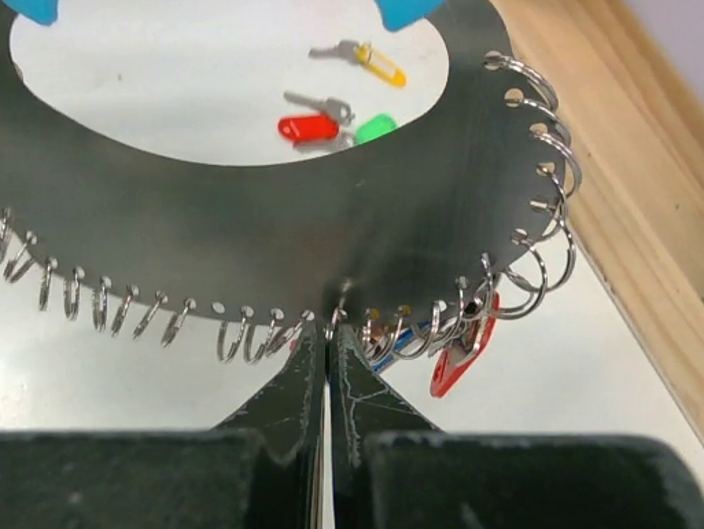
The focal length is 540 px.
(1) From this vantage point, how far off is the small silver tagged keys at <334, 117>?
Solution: The small silver tagged keys at <334, 117> sits about 40.1 centimeters away.
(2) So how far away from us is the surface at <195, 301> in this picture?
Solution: Close to 15.8 centimeters.
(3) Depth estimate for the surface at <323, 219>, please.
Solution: Roughly 15.5 centimeters.
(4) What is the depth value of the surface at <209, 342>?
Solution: The camera is 28.5 centimeters from the surface at <209, 342>.
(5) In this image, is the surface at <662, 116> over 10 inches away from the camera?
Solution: Yes
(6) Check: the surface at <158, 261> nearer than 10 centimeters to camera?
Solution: No
